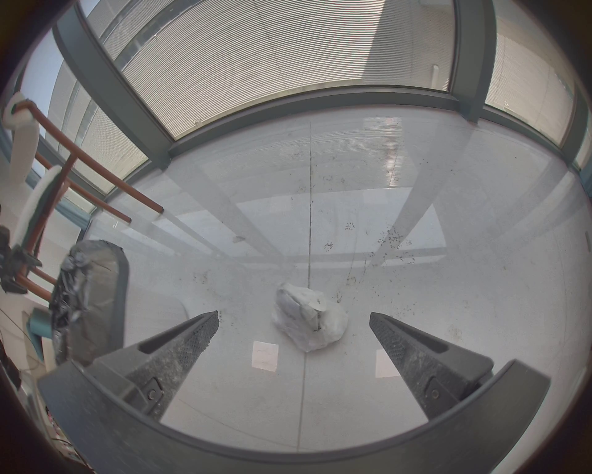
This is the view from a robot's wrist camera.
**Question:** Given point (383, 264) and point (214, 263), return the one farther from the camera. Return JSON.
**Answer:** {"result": "point (214, 263)"}

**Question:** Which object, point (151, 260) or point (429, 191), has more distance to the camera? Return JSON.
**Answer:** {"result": "point (151, 260)"}

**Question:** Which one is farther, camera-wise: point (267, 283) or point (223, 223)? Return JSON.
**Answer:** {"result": "point (223, 223)"}

